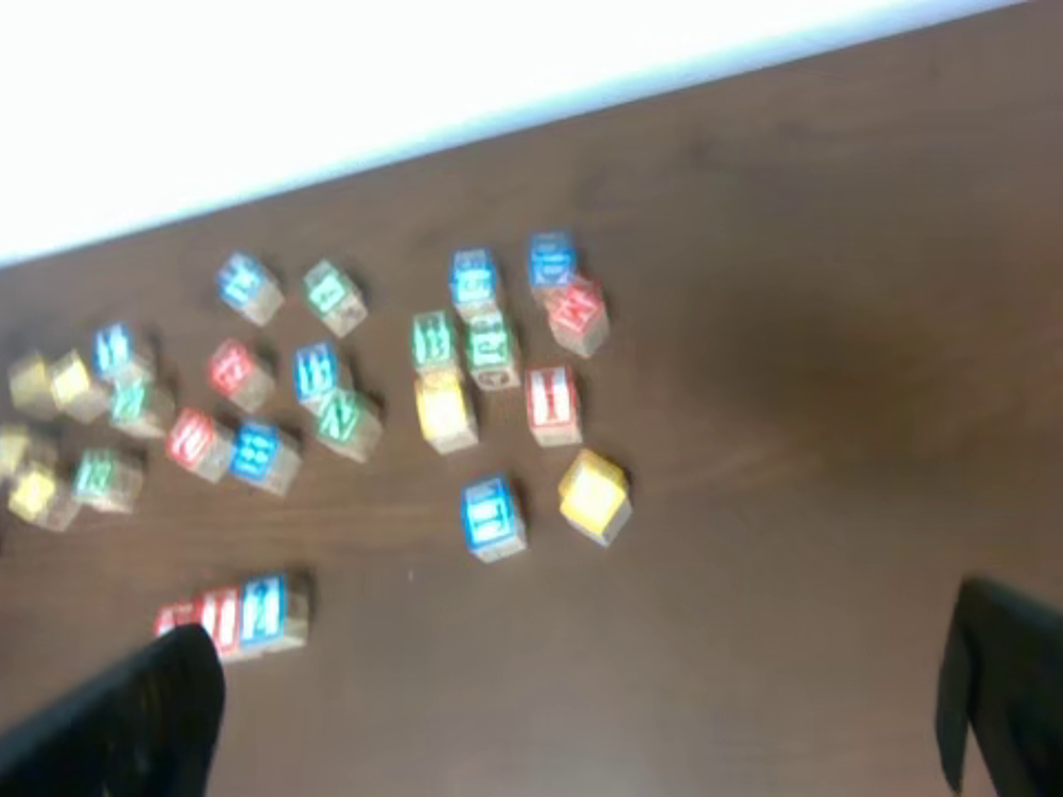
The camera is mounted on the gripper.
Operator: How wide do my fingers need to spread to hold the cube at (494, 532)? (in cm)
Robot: 3.3
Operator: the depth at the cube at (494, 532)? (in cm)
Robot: 43.3
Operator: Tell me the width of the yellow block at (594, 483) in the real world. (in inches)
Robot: 1.5
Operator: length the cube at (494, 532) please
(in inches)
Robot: 1.9
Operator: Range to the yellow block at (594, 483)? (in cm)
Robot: 43.3
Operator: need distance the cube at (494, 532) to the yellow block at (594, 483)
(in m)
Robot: 0.067
